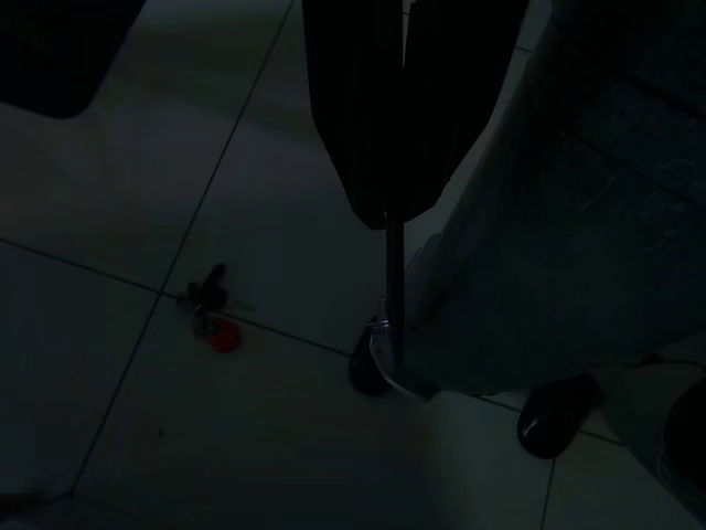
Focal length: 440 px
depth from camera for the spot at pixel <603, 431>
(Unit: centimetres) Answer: 57.5
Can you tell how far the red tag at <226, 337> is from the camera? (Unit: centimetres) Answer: 55.9
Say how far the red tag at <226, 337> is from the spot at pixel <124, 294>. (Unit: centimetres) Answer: 15.9
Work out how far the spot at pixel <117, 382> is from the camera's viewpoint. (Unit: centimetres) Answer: 55.6
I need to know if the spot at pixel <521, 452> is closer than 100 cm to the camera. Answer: yes
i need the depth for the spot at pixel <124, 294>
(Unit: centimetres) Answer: 58.7
